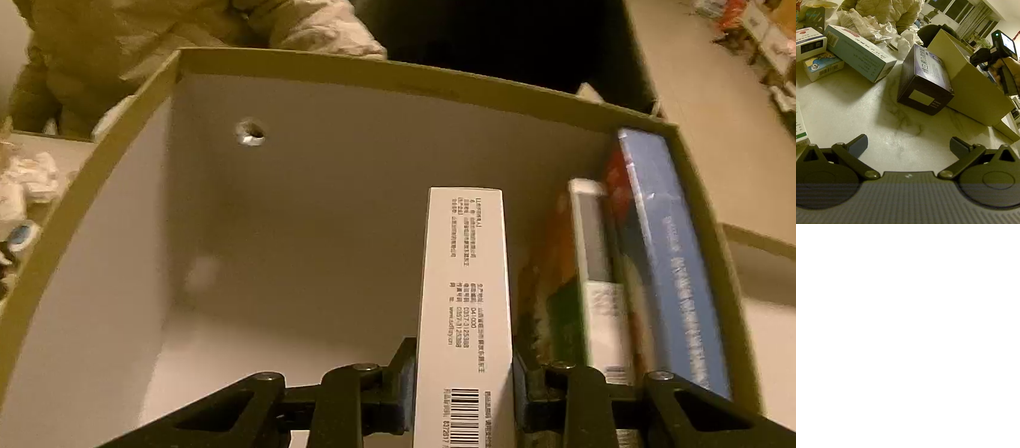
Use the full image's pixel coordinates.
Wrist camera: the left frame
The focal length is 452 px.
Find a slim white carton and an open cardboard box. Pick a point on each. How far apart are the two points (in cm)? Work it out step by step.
Slim white carton: pixel (464, 305), depth ~ 11.9 cm
Open cardboard box: pixel (129, 113), depth ~ 14.0 cm
Gap across the image ~ 15.3 cm
Depth gap = 14.0 - 11.9 = 2.1 cm
Distance = sqrt(gap across the image**2 + depth gap**2) = sqrt(15.3**2 + 2.1**2) = 15.4 cm
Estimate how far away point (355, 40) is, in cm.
45.2
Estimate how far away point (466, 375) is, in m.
0.107
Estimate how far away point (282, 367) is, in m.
0.198
